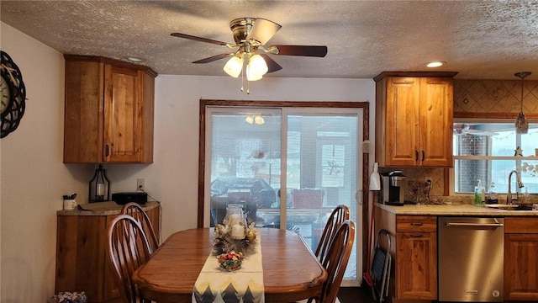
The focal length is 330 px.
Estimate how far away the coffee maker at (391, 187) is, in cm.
326.4
